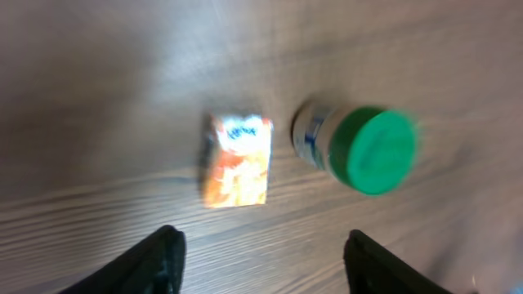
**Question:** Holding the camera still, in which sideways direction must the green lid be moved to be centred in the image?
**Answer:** Left.

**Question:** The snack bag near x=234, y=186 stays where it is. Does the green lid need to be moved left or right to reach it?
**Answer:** Left.

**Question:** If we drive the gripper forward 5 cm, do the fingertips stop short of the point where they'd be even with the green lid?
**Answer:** Yes.

